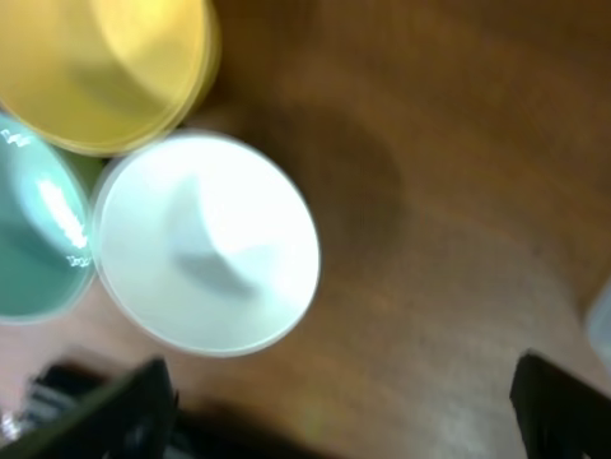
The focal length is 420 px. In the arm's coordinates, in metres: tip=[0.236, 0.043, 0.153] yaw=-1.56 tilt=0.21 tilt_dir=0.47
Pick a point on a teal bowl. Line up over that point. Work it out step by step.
Teal bowl: at (17, 269)
Where the gripper would land: (370, 215)
Gap right in the image: about -0.227 m
Gap up in the image: about -0.040 m
Image right, in the arm's axes = (cos(yaw), sin(yaw)) = (cos(-1.56), sin(-1.56)) = (0.011, -1.000)
Image up, in the arm's axes = (-sin(yaw), cos(yaw)) = (1.000, 0.011)
Move = gap right * image right + gap up * image up = -0.227 * (0.011, -1.000) + (-0.040) * (1.000, 0.011) = (-0.042, 0.227) m
New position = tip + move = (0.236, 0.043) + (-0.042, 0.227) = (0.194, 0.270) m
Distance to move = sqrt((-0.042)^2 + 0.227^2) = 0.231 m
Lined up before the move (within 0.02 m)? 0.231 >= 0.02, so no
